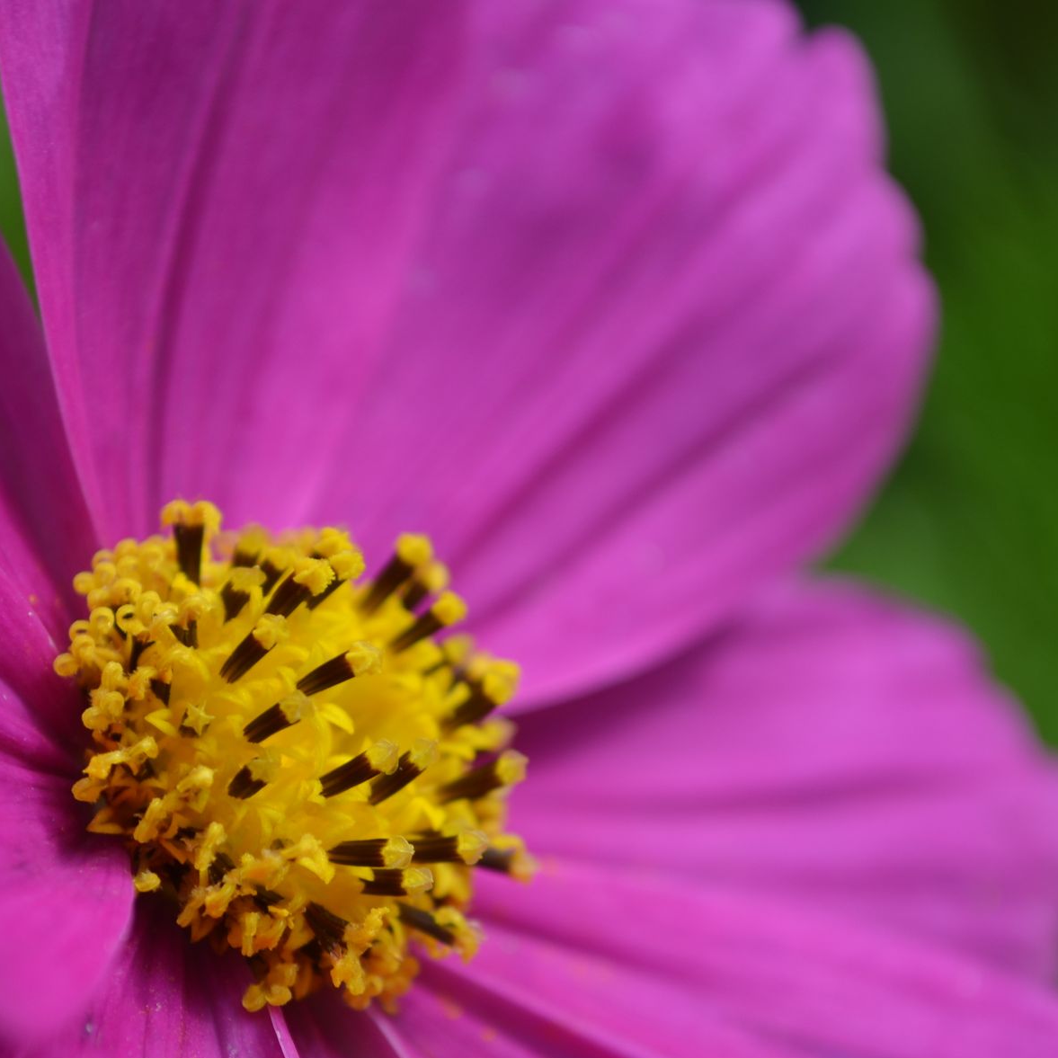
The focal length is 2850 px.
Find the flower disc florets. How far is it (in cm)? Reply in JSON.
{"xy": [297, 748], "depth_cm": 8.3}
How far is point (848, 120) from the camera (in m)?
0.101
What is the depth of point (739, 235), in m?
0.100
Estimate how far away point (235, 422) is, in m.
0.091
